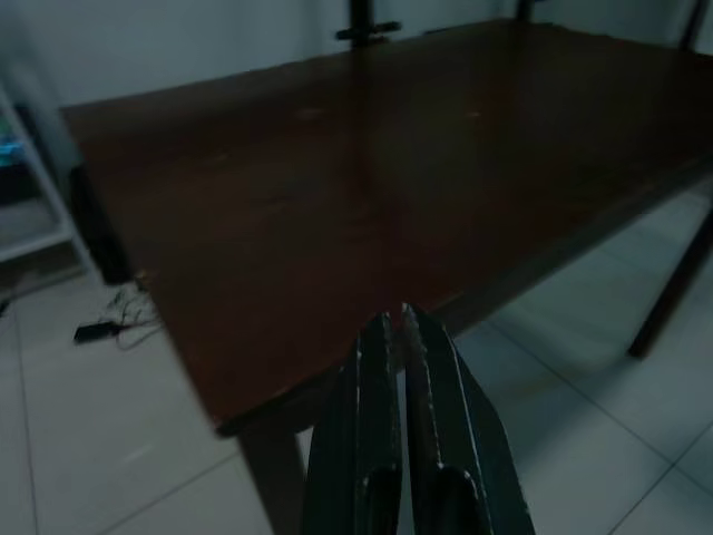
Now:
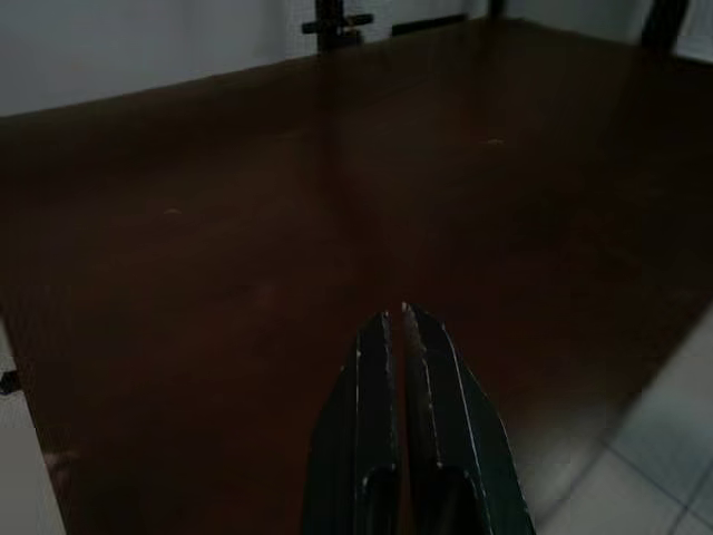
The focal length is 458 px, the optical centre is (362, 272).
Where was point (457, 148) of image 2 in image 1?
[431, 116]
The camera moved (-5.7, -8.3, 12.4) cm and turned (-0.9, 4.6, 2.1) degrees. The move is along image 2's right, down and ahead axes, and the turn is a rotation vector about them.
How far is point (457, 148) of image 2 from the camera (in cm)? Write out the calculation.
Match in image 1: (431, 116)
Lens distortion: small
Corrected for the turn = (431, 116) rotated by (0.9, -4.6, -2.1) degrees = (388, 108)
Disparity in x = 388 - 457 = -69 px
Pixels from centre = 388 - 362 = 26 px
Depth = (focal length · move right - pixels from centre · move ahead) / disparity = (458 · (-5.7) - 26 · 12.4) / (-69) = (-2610.6 - 322.4) / (-69) = -2933 / (-69) = 42.5 cm
